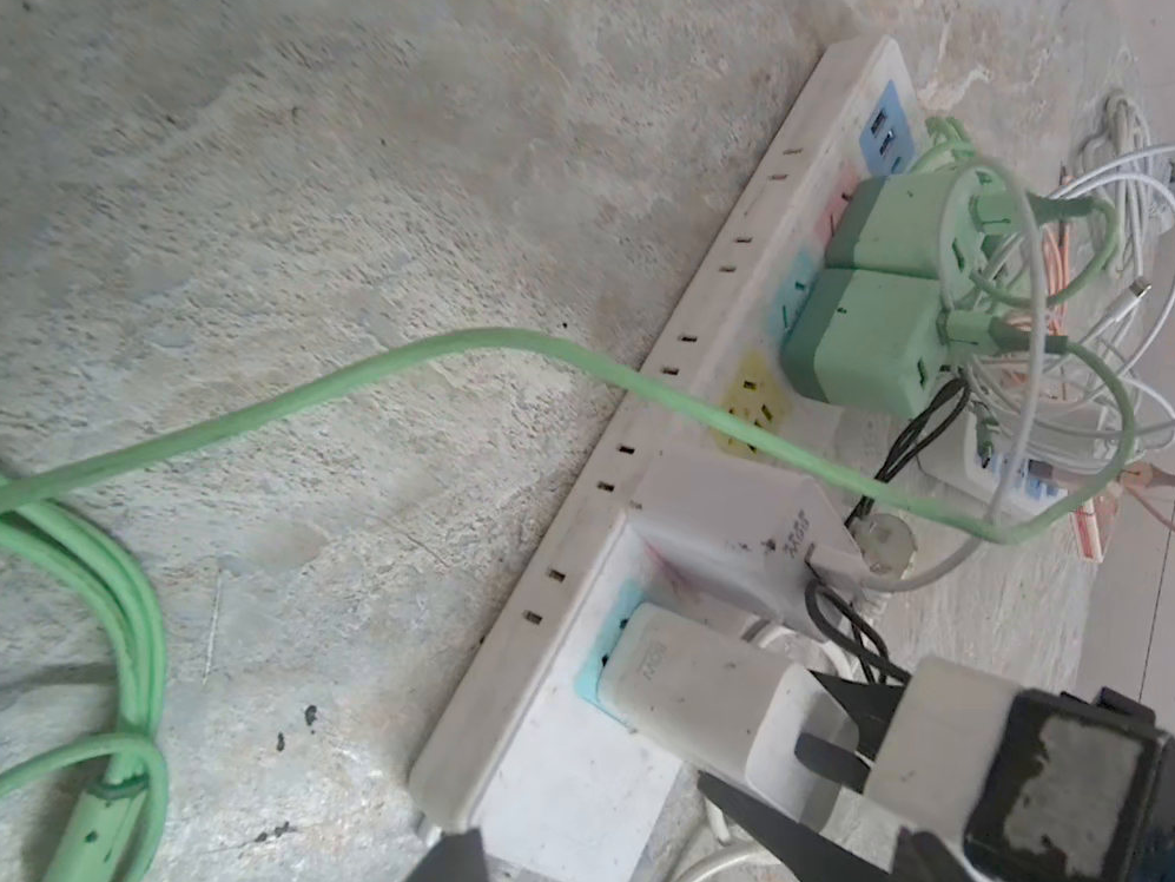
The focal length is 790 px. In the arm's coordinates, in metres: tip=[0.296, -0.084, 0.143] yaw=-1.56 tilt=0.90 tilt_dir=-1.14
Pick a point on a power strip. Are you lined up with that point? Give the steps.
Power strip: at (528, 764)
Where the gripper would land if lowered vertically: (235, 601)
Gap right in the picture ≈ 0.060 m
Gap up in the picture ≈ -0.055 m
Picture right, in the arm's axes = (cos(yaw), sin(yaw)) = (cos(-1.56), sin(-1.56)) = (0.011, -1.000)
Picture up, in the arm's axes = (-sin(yaw), cos(yaw)) = (1.000, 0.011)
Move = gap right × picture right + gap up × picture up = 0.060 × (0.011, -1.000) + (-0.055) × (1.000, 0.011) = (-0.054, -0.061) m
Target = tip + move = (0.296, -0.084) + (-0.054, -0.061) = (0.242, -0.145) m
Length of the move = √((-0.054)² + (-0.061)²) = 0.081 m
Lined up (within 0.02 m)? 0.081 ≥ 0.02, so no
